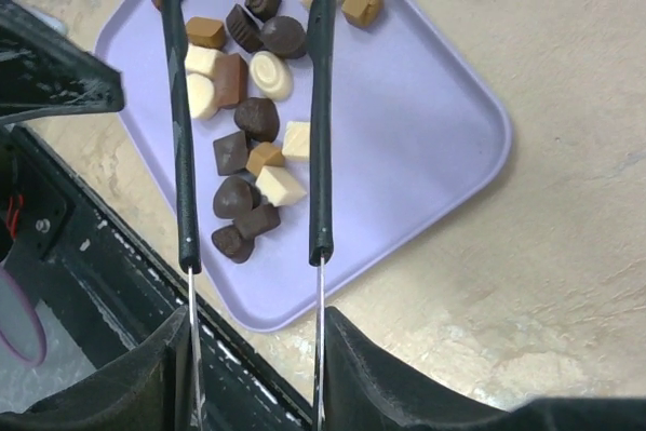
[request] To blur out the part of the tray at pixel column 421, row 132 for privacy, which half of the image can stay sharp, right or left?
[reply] left
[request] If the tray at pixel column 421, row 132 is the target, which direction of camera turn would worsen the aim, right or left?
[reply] left
